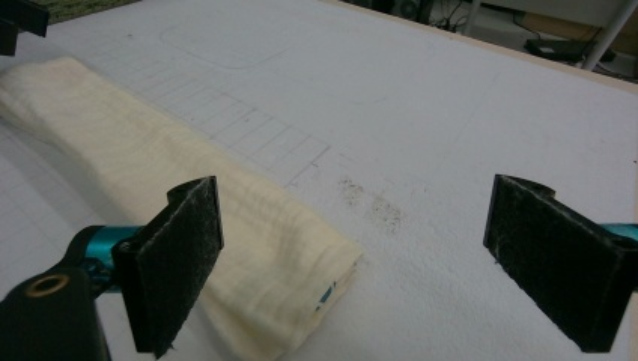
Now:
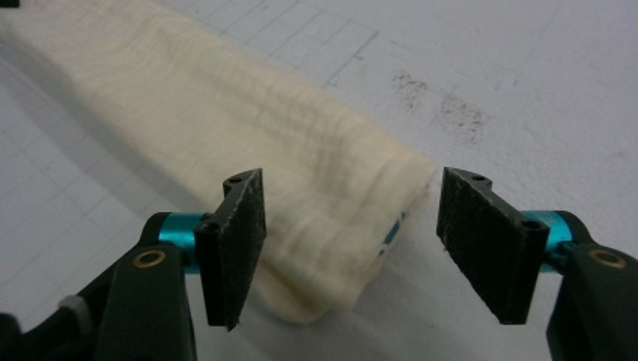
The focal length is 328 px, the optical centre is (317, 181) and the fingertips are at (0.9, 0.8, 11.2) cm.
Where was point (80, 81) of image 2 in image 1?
[104, 174]
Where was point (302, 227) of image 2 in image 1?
[265, 291]
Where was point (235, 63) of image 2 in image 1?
[223, 168]
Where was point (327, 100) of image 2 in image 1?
[288, 199]
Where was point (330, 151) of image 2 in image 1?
[288, 237]
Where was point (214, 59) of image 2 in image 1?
[207, 163]
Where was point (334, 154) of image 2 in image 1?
[291, 239]
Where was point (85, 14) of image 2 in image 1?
[105, 117]
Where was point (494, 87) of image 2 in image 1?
[410, 193]
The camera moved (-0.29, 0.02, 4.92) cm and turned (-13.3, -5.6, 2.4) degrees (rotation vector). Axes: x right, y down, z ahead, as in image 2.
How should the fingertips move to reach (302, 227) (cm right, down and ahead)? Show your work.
Same point in image 1: (265, 291)
Lens distortion: small
Corrected for the turn = (265, 291) rotated by (13.3, 5.6, -2.4) degrees = (302, 212)
Shift in y = 212 - 227 = -15 px
Pixels from centre = 212 - 181 = 31 px
Depth = (focal length * move down - pixels from centre * move ahead) / shift = (328 * 0.02 - 31 * 4.92) / (-15) = (6.56 - 152.52) / (-15) = -145.96 / (-15) = 9.7 cm
Right of the camera = (x - centre x) * depth / focal length = (302 - 317) * 9.7 / 328 = -0.4 cm
Down from the camera = (y - centre y) * depth / focal length = (227 - 181) * 9.7 / 328 = 1.4 cm
From the fingertips = (right, down, depth) - fingertips = (-0.4, 1.4, 9.7) - (0.9, 0.8, 11.2) = (-1.3, 0.6, -1.5) cm
If I closed now, would that point be between the fingertips? yes
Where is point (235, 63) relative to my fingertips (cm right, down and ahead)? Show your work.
Same point in image 1: (223, 168)
Lens distortion: small
Corrected for the turn = (223, 168) rotated by (13.3, 5.6, -2.4) degrees = (252, 94)
Shift in y = 94 - 63 = 31 px
Pixels from centre = 94 - 181 = -87 px
Depth = (focal length * move down - pixels from centre * move ahead) / shift = (328 * 0.02 - (-87) * 4.92) / 31 = (6.56 - (-428.04)) / 31 = 434.6 / 31 = 14.0 cm
Right of the camera = (x - centre x) * depth / focal length = (235 - 317) * 14.0 / 328 = -3.5 cm
Down from the camera = (y - centre y) * depth / focal length = (63 - 181) * 14.0 / 328 = -5.0 cm
From the fingertips = (right, down, depth) - fingertips = (-3.5, -5.0, 14.0) - (0.9, 0.8, 11.2) = (-4.4, -5.8, 2.8) cm
If I closed now, would that point be between the fingertips? no
